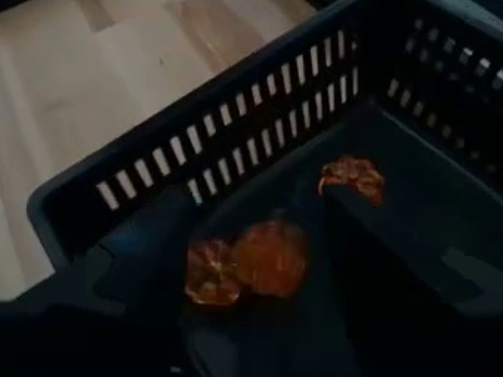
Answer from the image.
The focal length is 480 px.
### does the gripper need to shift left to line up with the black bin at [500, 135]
Nope.

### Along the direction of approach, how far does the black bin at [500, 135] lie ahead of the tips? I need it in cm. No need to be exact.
6

